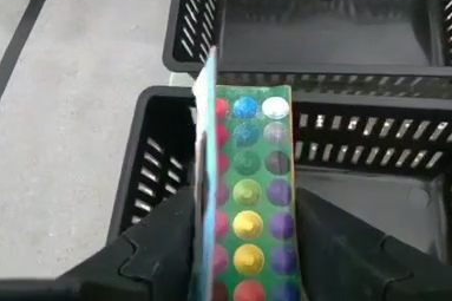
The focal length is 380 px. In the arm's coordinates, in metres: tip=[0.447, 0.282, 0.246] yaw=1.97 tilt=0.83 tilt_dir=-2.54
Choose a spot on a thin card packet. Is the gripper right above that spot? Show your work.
Thin card packet: pixel (249, 209)
Spot straight below the gripper: (245, 208)
Offset right in the image ≈ 0.003 m
Offset up in the image ≈ -0.005 m
Image right, in the arm's axes = (cos(yaw), sin(yaw)) = (cos(1.97), sin(1.97)) = (-0.389, 0.921)
Image up, in the arm's axes = (-sin(yaw), cos(yaw)) = (-0.921, -0.389)
Move = offset right × image right + offset up × image up = 0.003 × (-0.389, 0.921) + (-0.005) × (-0.921, -0.389) = (0.003, 0.005) m
Goal = tip + move = (0.447, 0.282) + (0.003, 0.005) = (0.450, 0.287) m
Length of the move = √(0.003² + 0.005²) = 0.006 m
Lined up (within 0.02 m)? 0.006 < 0.02, so yes
